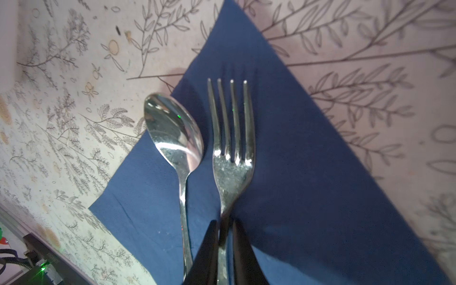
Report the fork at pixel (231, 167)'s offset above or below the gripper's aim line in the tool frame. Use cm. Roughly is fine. up 4
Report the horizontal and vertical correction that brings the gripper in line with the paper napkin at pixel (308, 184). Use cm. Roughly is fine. right 4; up 4
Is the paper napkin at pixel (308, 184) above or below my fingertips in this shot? above
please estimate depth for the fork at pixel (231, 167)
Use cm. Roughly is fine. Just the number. 8
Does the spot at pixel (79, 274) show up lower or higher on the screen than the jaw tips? lower
